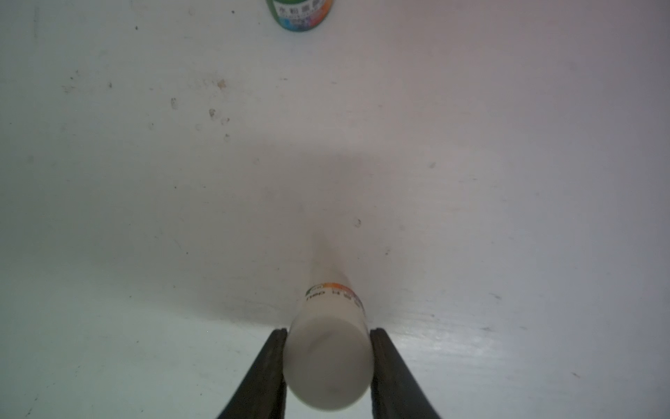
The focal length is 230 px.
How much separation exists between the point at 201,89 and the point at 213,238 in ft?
0.236

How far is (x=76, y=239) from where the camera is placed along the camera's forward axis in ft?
0.424

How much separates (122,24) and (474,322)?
230mm

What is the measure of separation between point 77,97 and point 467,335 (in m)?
0.235

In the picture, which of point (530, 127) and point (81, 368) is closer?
point (530, 127)

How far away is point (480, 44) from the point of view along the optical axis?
0.111 meters

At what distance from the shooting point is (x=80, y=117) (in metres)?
0.126

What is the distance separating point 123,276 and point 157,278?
1.9cm

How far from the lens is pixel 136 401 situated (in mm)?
132

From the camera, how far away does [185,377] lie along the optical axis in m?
0.129

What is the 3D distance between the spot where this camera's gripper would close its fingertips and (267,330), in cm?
4.7

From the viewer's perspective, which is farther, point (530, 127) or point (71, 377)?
point (71, 377)

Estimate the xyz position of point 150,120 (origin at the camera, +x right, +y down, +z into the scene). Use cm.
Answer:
(-9.5, -4.2, 12.4)

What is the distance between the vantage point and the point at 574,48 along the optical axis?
108 mm

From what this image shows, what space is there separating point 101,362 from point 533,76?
0.264 m

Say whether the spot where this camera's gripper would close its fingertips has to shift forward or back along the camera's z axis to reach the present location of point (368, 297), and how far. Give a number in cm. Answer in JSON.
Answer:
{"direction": "forward", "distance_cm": 2.5}

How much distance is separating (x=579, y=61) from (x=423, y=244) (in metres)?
0.106

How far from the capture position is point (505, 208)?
0.371ft

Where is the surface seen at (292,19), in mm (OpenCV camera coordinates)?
(-17, -78, 105)

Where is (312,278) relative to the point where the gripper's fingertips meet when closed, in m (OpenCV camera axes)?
(-0.010, -0.016, 0.027)

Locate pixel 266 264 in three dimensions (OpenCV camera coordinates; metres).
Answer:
(-0.034, 0.029, 0.123)

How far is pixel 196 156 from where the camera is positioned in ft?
0.403

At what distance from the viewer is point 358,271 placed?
0.120 meters

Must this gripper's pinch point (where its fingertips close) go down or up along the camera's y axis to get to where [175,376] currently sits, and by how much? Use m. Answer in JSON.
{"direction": "down", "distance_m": 0.037}
